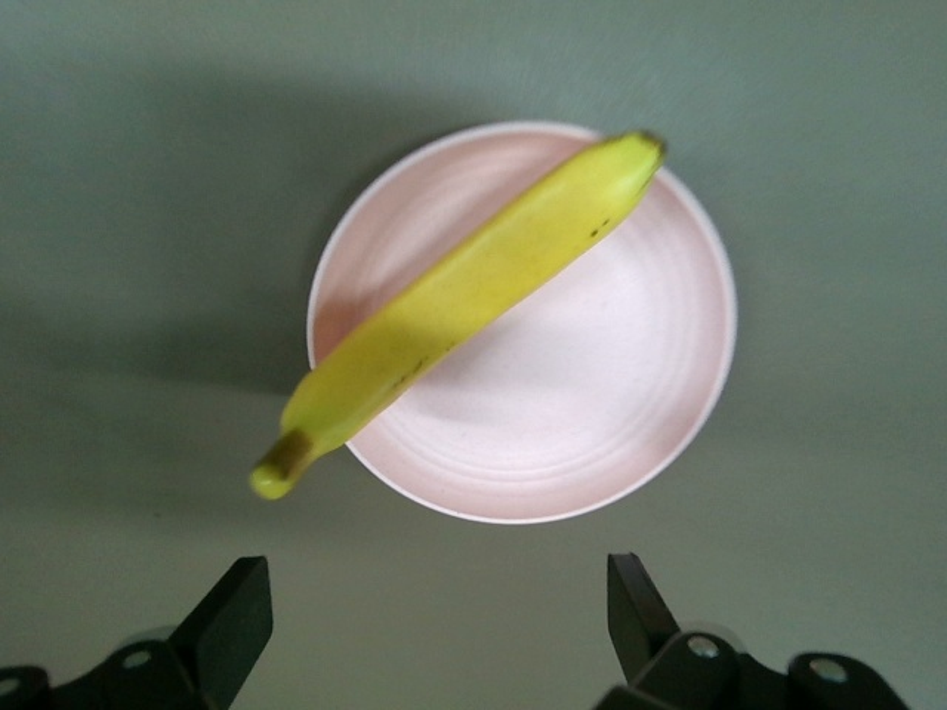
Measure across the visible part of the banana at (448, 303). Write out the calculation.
Real size: about 3.2 cm
Edge pixels: (424, 274), (473, 334)
Size in pixels = sqrt((473 - 424)^2 + (334 - 274)^2) = 77 px
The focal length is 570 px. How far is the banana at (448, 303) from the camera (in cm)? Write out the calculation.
Depth = focal length * real size / size in pixels = 570 * 3.2 / 77 = 23.7 cm
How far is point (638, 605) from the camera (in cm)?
12.1
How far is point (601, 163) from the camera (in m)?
0.217
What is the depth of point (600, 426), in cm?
29.7
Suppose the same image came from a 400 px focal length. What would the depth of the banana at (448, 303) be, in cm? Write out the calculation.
Depth = focal length * real size / size in pixels = 400 * 3.2 / 77 = 16.6 cm
